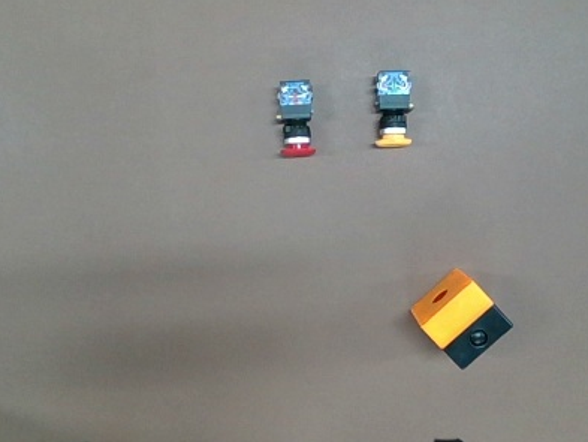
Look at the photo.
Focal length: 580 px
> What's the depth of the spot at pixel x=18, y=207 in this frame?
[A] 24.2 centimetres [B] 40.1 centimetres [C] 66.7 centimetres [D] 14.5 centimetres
C
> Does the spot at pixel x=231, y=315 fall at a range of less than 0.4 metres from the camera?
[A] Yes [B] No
B
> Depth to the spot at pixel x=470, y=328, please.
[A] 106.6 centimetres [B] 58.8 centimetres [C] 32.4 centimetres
B
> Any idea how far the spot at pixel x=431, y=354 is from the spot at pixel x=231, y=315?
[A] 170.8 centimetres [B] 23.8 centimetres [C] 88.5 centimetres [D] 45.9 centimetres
B
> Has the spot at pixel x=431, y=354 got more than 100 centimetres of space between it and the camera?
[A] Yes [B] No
B
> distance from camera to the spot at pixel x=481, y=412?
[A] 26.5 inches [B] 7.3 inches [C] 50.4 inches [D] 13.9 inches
A
